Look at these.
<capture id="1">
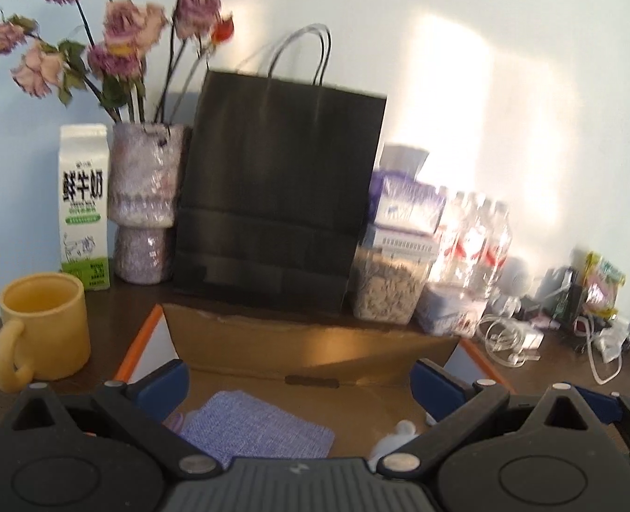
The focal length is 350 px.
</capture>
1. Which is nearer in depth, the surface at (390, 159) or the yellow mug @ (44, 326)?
The yellow mug @ (44, 326).
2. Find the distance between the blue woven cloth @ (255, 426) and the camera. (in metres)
0.228 m.
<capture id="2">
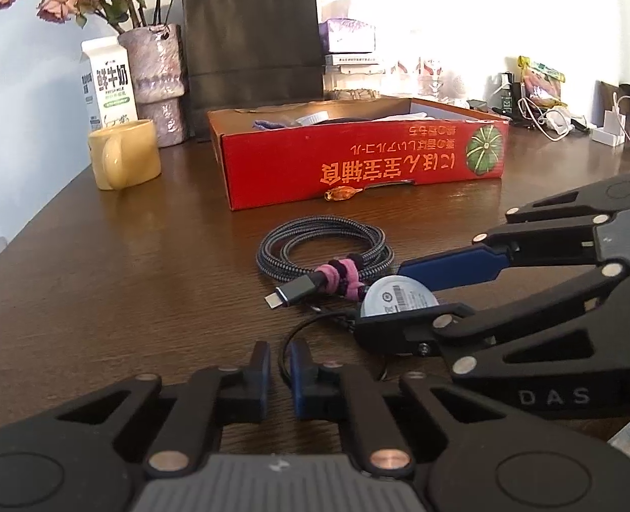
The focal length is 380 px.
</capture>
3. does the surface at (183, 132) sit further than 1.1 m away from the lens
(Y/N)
N.
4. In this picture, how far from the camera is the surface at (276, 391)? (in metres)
0.158 m.
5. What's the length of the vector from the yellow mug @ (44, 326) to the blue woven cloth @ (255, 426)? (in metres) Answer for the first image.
0.205 m.
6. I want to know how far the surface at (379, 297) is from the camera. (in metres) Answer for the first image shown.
0.514 m.
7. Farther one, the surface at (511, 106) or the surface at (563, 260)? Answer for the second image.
The surface at (511, 106).
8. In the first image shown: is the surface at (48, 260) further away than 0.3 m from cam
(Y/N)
Y.
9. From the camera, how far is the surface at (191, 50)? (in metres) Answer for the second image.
0.596 m.
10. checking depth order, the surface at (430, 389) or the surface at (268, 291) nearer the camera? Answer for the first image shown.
The surface at (430, 389).
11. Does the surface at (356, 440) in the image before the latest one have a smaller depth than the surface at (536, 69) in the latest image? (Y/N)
Y.
